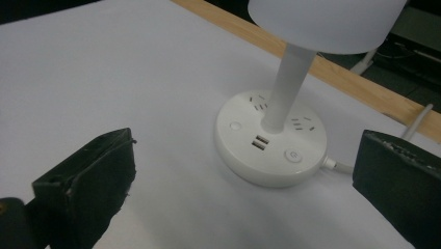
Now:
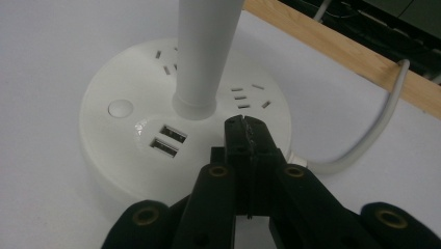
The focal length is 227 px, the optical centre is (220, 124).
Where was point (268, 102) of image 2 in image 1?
[313, 127]
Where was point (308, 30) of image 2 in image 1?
[347, 80]
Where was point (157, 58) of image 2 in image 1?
[250, 101]
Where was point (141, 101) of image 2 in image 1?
[245, 123]
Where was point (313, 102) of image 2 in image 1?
[345, 131]
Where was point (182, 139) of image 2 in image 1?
[266, 143]
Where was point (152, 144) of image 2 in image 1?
[252, 143]
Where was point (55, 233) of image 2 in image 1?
[203, 183]
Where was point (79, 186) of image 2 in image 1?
[210, 164]
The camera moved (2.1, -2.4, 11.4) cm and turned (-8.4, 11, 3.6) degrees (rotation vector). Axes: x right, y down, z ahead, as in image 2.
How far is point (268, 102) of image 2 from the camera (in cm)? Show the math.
Same point in image 1: (313, 127)
Lens distortion: small
Without the rotation = (313, 127) rotated by (8.4, -11, -3.6) degrees = (265, 90)
Shift in y = 90 - 102 = -12 px
Pixels from centre = 90 - 124 = -34 px
Depth = (focal length · move down - pixels from centre · move ahead) / shift = (227 · (-2.4) - (-34) · 11.4) / (-12) = (-544.8 - (-387.6)) / (-12) = -157.2 / (-12) = 13.1 cm
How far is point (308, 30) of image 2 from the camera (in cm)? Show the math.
Same point in image 1: (347, 80)
Lens distortion: small
Without the rotation = (347, 80) rotated by (8.4, -11, -3.6) degrees = (295, 43)
Shift in x = 295 - 308 = -13 px
Pixels from centre = 295 - 220 = 75 px
Depth = (focal length · move right - pixels from centre · move ahead) / shift = (227 · 2.1 - 75 · 11.4) / (-13) = (476.7 - 855) / (-13) = -378.3 / (-13) = 29.1 cm
